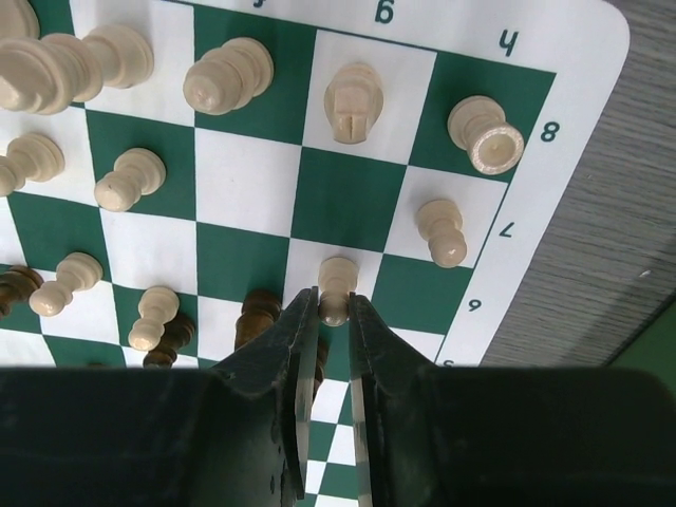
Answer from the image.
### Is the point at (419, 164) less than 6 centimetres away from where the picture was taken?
No.

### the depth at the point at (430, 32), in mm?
121

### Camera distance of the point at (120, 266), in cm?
17.2

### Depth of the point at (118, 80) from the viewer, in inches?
4.6

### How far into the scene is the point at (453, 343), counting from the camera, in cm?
18.6

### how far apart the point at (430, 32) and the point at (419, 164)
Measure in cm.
4.1

